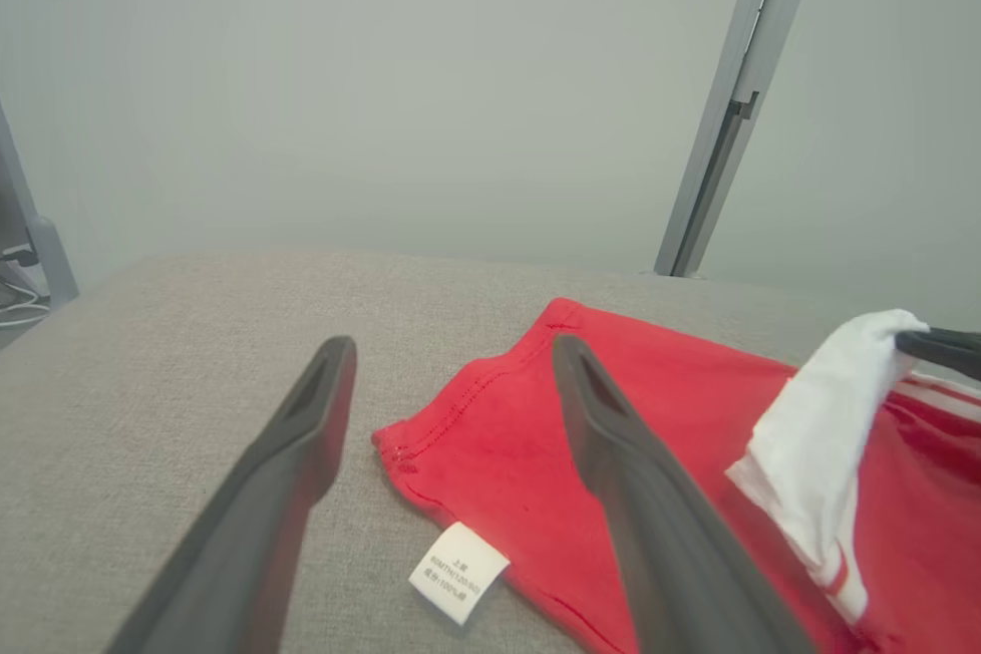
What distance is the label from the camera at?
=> roughly 0.179 meters
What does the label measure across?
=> roughly 0.025 meters
